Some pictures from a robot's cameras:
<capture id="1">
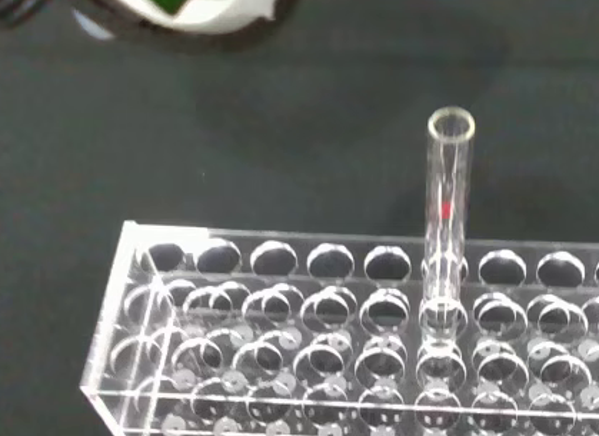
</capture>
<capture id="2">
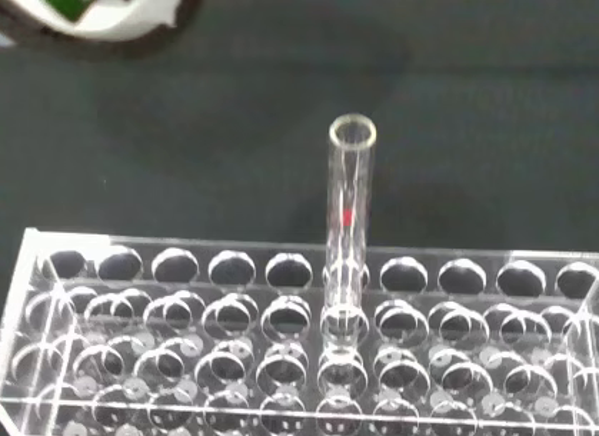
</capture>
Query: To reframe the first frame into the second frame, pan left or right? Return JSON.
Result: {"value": "right"}
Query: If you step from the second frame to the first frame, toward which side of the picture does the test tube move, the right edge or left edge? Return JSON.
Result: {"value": "right edge"}
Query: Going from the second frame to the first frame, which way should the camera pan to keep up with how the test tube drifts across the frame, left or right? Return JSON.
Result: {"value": "right"}
